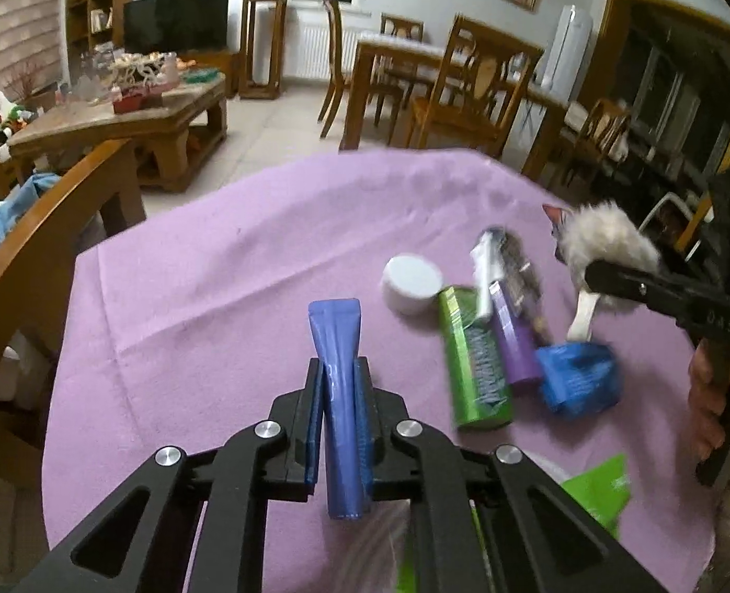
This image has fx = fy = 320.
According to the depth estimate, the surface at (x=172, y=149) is 47 inches from the camera.
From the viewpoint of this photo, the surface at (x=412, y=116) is 64 inches away.
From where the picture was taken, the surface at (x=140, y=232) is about 6 inches away.
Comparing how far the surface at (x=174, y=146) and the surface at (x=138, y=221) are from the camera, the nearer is the surface at (x=138, y=221).
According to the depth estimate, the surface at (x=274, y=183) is 9 inches from the camera.
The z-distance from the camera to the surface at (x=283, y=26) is 88 inches.
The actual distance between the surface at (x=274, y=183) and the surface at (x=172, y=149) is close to 56 inches.
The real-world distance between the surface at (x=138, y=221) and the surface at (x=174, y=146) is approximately 28 inches.
